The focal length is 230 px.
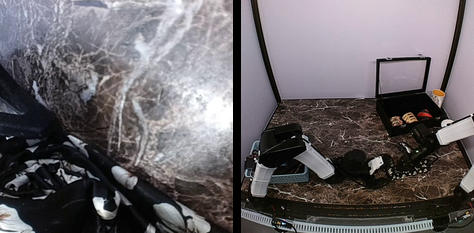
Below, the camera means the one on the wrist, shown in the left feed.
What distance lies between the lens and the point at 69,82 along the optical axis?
0.09m

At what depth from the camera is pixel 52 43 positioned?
0.301ft

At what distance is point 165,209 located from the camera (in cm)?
7.0

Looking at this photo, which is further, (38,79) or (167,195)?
(38,79)

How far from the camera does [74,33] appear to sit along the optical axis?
79 millimetres

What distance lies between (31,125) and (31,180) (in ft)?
0.08

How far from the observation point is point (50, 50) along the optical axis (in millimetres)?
95

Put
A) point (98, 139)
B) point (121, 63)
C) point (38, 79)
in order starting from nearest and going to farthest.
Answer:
point (121, 63), point (98, 139), point (38, 79)

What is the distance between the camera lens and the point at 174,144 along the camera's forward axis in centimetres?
6.5

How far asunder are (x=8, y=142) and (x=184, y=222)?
0.267 ft

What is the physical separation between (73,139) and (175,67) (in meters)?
0.06

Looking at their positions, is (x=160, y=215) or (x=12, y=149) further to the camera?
(x=12, y=149)

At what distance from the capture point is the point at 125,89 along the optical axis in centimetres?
7.1

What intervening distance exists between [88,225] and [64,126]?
50 mm

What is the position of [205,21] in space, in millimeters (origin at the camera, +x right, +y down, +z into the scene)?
(20, -21, 45)

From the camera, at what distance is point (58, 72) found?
96 millimetres

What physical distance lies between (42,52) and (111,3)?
0.05 m

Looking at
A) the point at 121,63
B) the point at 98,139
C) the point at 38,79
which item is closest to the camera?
the point at 121,63

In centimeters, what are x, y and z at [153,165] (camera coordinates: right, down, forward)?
(1.2, 1.6, 7.4)

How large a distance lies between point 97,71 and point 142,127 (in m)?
0.02

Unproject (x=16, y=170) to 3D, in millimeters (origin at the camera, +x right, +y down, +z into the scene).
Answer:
(-41, 23, 87)

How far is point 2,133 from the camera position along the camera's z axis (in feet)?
0.31

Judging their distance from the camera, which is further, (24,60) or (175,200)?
(24,60)
